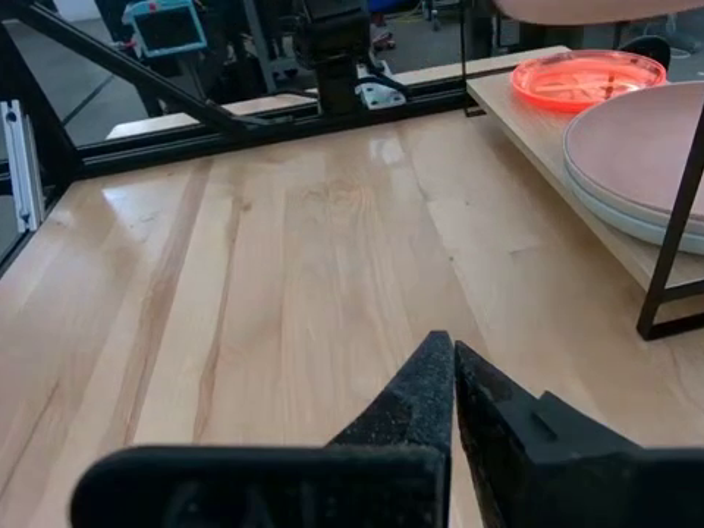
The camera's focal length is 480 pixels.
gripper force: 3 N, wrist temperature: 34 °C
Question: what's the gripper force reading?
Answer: 3 N

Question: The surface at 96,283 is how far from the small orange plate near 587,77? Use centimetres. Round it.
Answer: 53 centimeters

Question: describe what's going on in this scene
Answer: A black gripper is poised above a light wooden tabletop that is mostly clear. On the right there's a small shelf with a black metal frame and some plates on it, and black framing and equipment sit along the back.

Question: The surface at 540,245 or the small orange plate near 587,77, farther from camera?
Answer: The small orange plate near 587,77

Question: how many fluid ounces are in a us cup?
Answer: 8 fluid ounces

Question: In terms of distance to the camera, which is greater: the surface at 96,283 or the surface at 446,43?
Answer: The surface at 446,43

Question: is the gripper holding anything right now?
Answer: No, its black fingers are closed together with nothing visible between them.

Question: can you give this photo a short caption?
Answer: A robot gripper waits over a bare wooden table beside a shelf of plates.

